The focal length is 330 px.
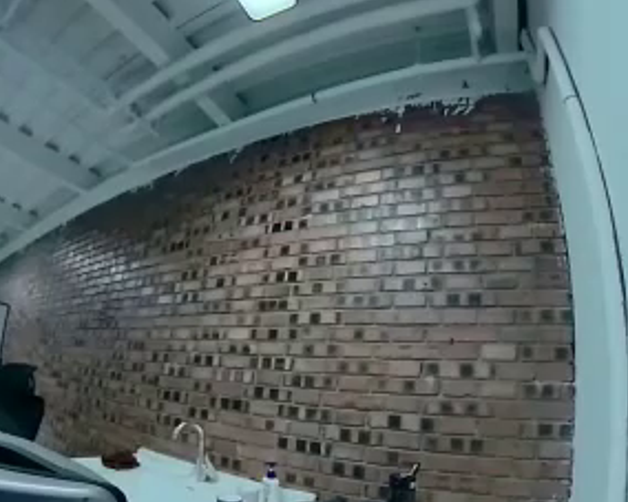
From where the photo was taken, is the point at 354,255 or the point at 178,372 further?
the point at 178,372

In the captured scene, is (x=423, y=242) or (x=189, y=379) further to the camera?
(x=189, y=379)

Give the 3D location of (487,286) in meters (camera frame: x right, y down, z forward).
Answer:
(0.567, 0.097, 1.006)

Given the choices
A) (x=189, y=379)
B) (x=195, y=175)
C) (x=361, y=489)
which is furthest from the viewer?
(x=195, y=175)

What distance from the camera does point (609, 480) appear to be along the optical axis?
14.26 inches

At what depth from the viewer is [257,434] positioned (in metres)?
1.16

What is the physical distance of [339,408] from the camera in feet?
3.48

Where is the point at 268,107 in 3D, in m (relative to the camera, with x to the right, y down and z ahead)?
(-0.309, -0.954, 2.266)

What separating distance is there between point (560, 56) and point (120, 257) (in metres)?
2.45

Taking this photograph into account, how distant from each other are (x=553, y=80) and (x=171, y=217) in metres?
1.96

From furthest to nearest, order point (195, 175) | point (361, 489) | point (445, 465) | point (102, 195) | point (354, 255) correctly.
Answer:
point (102, 195) > point (195, 175) > point (354, 255) > point (361, 489) > point (445, 465)

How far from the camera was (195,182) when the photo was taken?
2020 millimetres

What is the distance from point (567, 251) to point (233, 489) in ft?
4.83

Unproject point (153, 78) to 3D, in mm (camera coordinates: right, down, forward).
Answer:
(-850, -934, 1734)

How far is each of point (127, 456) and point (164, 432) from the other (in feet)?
0.68

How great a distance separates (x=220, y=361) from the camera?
1392 millimetres

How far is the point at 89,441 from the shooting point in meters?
1.67

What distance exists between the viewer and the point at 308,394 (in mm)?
1135

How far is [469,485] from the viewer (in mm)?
758

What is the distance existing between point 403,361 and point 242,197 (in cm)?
115.5

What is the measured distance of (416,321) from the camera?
41.96 inches

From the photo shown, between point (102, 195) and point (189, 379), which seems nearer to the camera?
point (189, 379)

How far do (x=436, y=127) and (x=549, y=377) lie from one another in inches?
43.02
